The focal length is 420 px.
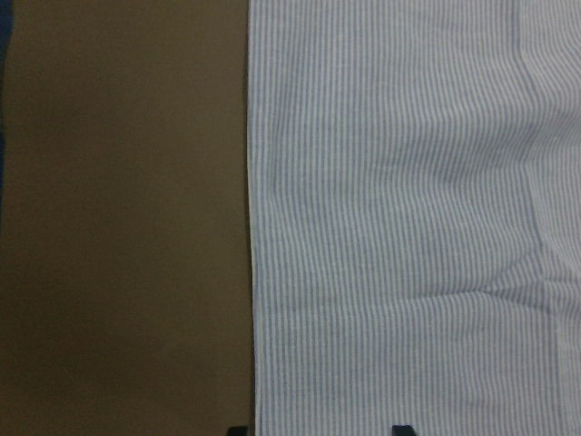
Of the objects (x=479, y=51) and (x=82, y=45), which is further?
(x=479, y=51)

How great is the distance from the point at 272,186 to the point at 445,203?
0.079 meters

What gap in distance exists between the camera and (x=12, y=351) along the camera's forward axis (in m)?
0.158

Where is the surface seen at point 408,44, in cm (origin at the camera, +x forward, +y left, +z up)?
(19.2, -5.3, 8.0)

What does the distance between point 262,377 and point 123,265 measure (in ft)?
0.235

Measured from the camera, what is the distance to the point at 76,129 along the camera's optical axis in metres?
0.170

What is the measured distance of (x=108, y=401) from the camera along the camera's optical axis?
162 millimetres

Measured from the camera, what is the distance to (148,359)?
0.545 feet

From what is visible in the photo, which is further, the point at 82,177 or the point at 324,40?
the point at 324,40

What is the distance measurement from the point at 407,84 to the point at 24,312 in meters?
0.184

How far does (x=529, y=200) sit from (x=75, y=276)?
20.2 cm

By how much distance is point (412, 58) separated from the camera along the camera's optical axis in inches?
7.59

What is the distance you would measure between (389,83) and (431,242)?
7.4 cm

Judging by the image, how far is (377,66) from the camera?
189mm

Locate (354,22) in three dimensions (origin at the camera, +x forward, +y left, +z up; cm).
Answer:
(19.0, -2.9, 8.9)

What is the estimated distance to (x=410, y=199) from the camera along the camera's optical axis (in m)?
0.190

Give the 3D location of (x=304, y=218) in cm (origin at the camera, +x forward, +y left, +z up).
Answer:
(18.2, -0.6, 0.1)

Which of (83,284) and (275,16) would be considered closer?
(83,284)

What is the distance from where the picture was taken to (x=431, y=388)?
0.184 m

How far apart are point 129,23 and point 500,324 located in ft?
0.685

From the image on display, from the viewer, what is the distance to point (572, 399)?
0.193 metres
